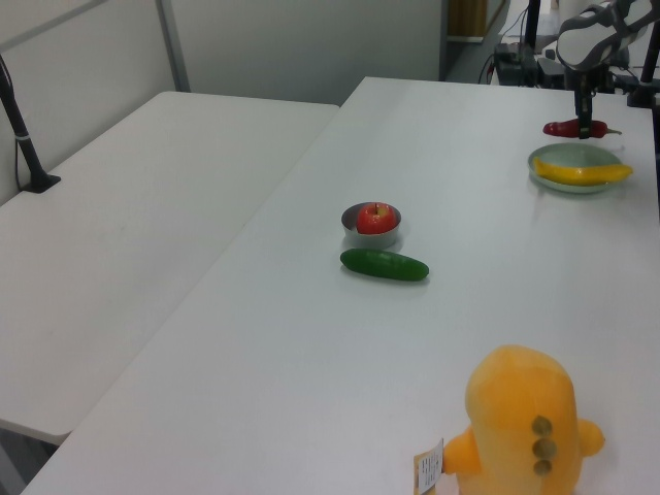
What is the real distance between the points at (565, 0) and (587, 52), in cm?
15.6
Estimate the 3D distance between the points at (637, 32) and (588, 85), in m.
0.168
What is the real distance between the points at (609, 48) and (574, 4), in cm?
13.3
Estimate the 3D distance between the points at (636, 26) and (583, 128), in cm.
37.0
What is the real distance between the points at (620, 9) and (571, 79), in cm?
28.2
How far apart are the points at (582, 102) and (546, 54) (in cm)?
13.4
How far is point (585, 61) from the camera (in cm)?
118.2
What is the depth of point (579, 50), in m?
1.172
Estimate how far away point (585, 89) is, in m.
1.353
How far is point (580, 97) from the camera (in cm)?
136.8
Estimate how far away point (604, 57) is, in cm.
119.1
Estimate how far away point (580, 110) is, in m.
1.359
